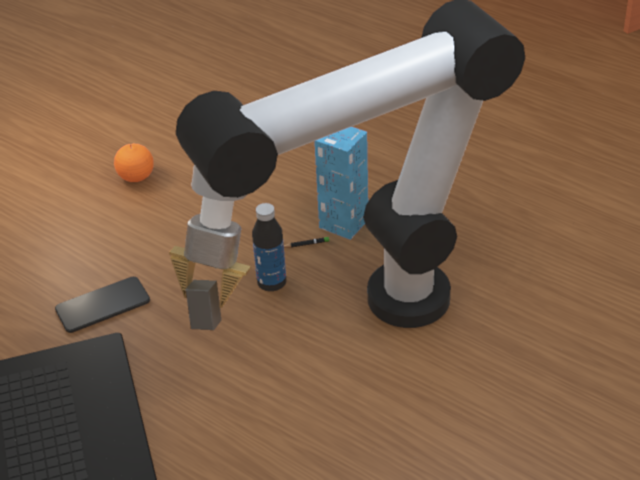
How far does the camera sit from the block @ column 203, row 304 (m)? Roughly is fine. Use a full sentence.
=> The estimated depth of the block @ column 203, row 304 from the camera is 1.7 m.
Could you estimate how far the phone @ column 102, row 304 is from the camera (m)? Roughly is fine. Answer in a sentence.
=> The camera's distance to the phone @ column 102, row 304 comes out to 2.0 m.
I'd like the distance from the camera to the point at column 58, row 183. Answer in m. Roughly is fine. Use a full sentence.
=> The estimated depth of the point at column 58, row 183 from the camera is 2.2 m.
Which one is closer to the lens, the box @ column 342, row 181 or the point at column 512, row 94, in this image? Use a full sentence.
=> Between the point at column 512, row 94 and the box @ column 342, row 181, the nearer to the camera turns out to be the box @ column 342, row 181.
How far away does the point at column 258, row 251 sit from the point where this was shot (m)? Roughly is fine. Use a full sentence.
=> From the look of it, the point at column 258, row 251 is 1.9 m from the camera.
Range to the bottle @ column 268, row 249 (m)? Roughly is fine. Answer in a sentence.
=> The camera's distance to the bottle @ column 268, row 249 comes out to 1.9 m.
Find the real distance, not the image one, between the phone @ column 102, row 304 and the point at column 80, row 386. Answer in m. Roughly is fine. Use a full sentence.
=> A string stretched from the phone @ column 102, row 304 to the point at column 80, row 386 would measure 0.2 m.
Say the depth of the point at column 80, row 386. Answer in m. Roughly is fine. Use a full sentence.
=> The estimated depth of the point at column 80, row 386 from the camera is 1.8 m.
